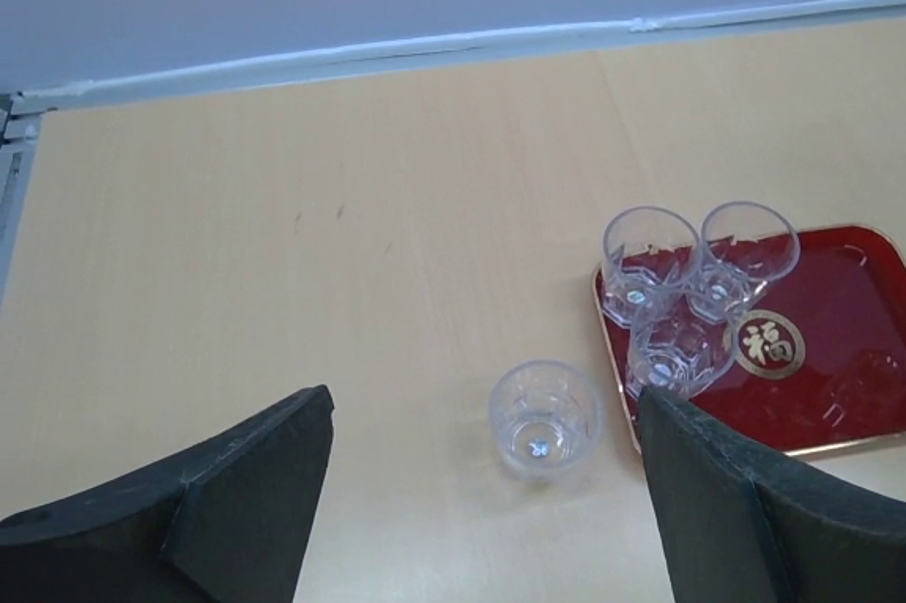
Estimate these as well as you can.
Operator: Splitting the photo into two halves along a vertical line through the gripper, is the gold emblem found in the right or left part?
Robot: right
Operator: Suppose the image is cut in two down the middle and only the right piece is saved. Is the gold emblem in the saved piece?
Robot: yes
